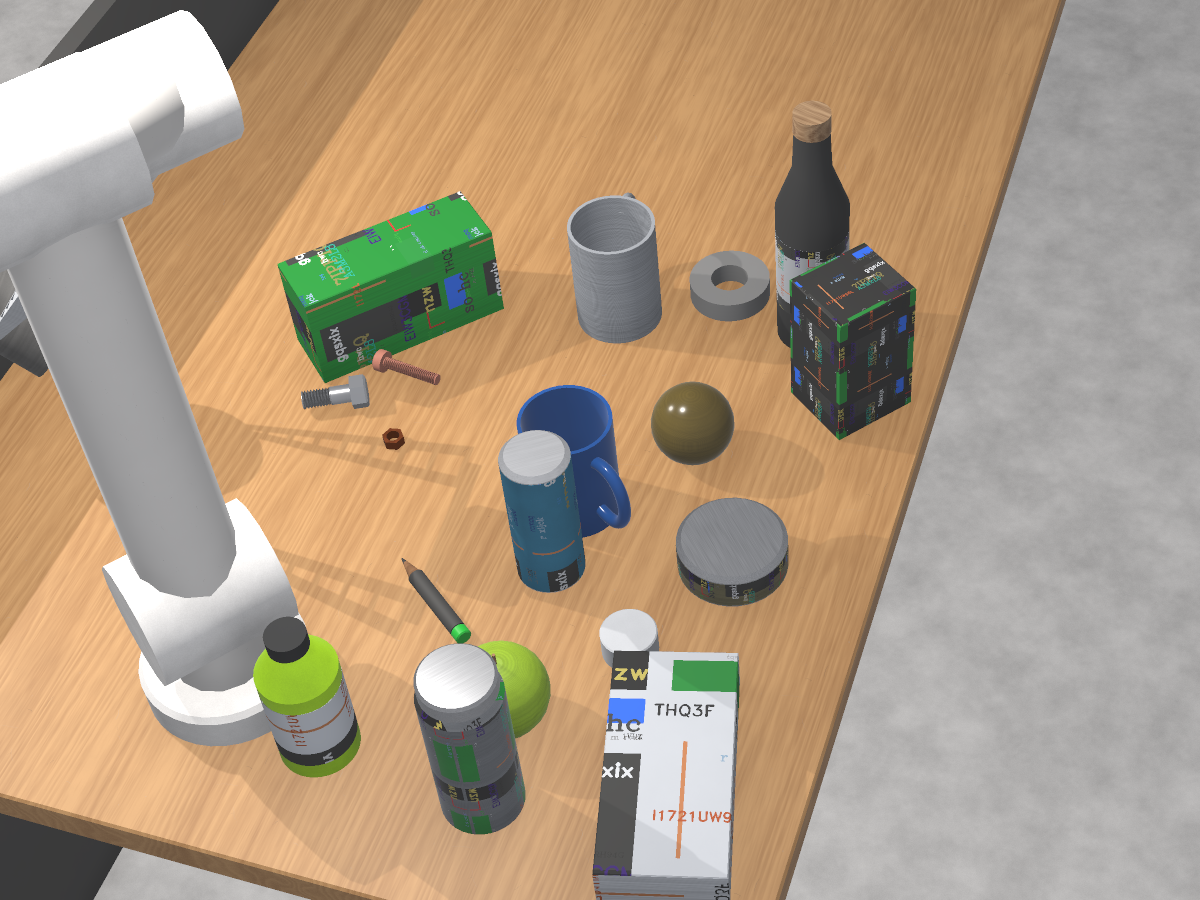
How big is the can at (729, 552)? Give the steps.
True size ≈ 8.3 cm
Endpoints: (676, 554), (787, 550)
Size in the image = √((787 − 676)² + (554 − 550)²) = 111 px
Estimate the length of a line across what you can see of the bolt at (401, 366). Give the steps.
True size ≈ 6.2 cm
Endpoints: (373, 357), (439, 380)
Size in the image = √((439 − 373)² + (380 − 357)²) = 70 px
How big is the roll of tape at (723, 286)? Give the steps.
True size ≈ 6.8 cm
Endpoints: (690, 286), (769, 286)
Size in the image = 769 − 690 = 79 px
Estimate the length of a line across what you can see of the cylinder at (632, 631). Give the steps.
True size ≈ 4.2 cm
Endpoints: (601, 643), (655, 624)
Size in the image = √((655 − 601)² + (643 − 624)²) = 57 px
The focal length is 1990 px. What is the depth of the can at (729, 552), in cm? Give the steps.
Distance from the camera = focal length × true size / size in the image = 1990 × 8.3 / 111 = 148.8 cm
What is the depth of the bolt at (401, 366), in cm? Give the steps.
Distance from the camera = focal length × true size / size in the image = 1990 × 6.2 / 70 = 176.3 cm
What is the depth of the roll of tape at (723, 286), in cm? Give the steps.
Distance from the camera = focal length × true size / size in the image = 1990 × 6.8 / 79 = 171.3 cm
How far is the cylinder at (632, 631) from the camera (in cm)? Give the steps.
Distance from the camera = focal length × true size / size in the image = 1990 × 4.2 / 57 = 146.6 cm
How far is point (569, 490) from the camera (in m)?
1.455
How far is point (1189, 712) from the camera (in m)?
2.122
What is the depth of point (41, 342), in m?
1.219
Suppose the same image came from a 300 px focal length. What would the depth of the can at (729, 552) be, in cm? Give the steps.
Distance from the camera = focal length × true size / size in the image = 300 × 8.3 / 111 = 22.4 cm
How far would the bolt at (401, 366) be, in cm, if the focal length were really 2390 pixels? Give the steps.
Distance from the camera = focal length × true size / size in the image = 2390 × 6.2 / 70 = 211.7 cm
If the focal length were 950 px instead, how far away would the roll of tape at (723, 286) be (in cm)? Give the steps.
Distance from the camera = focal length × true size / size in the image = 950 × 6.8 / 79 = 81.8 cm
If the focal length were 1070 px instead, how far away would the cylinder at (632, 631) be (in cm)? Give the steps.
Distance from the camera = focal length × true size / size in the image = 1070 × 4.2 / 57 = 78.8 cm
